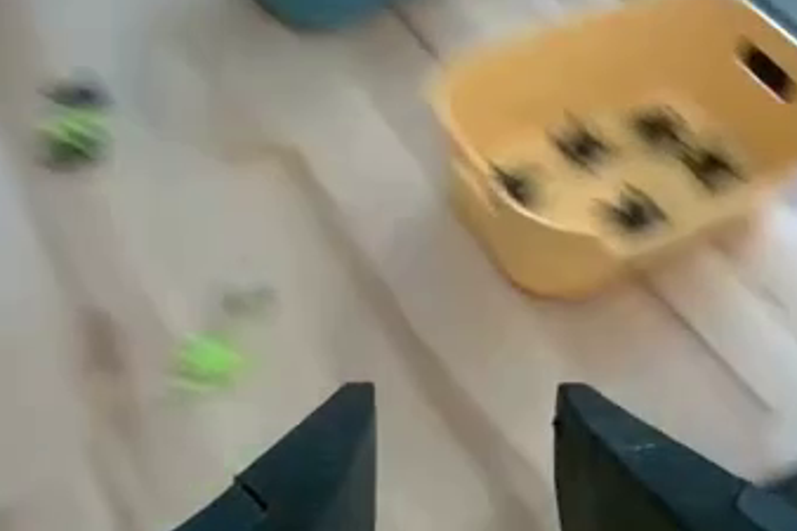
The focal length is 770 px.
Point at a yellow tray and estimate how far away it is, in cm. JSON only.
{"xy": [635, 121], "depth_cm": 37.1}
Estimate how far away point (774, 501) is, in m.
0.073
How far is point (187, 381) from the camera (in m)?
0.300
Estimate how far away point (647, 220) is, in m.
0.335
